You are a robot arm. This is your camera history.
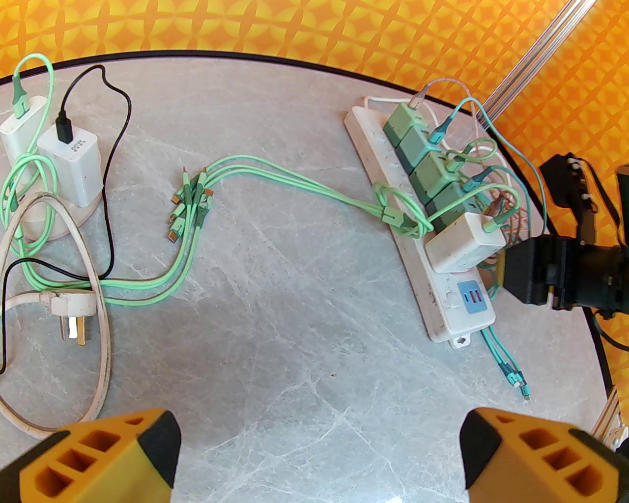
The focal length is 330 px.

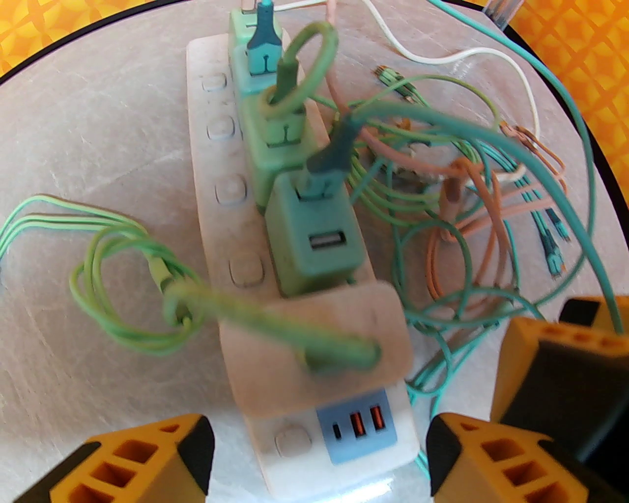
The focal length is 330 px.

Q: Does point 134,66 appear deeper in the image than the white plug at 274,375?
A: Yes.
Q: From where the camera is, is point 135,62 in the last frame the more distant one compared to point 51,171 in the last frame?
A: Yes.
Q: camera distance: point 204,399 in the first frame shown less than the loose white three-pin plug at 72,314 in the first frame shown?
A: No.
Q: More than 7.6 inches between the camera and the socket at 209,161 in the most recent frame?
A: No.
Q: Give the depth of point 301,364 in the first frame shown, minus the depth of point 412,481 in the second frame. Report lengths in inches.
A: 3.0
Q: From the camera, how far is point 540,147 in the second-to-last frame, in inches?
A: 22.6
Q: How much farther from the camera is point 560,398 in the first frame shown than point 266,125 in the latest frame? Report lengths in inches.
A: 8.1
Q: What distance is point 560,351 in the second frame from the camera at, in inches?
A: 2.6
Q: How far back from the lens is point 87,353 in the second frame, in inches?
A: 6.0
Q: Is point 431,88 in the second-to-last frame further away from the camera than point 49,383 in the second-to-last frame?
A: Yes.
